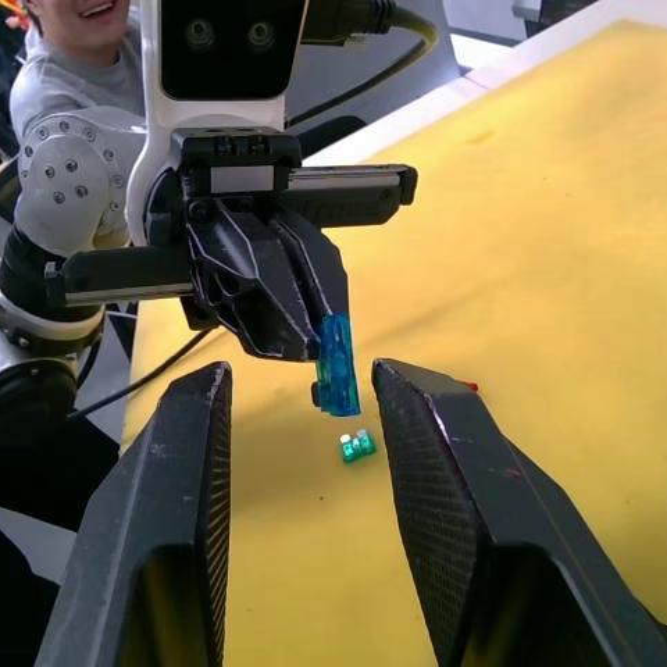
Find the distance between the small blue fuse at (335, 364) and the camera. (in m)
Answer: 0.094 m or so.
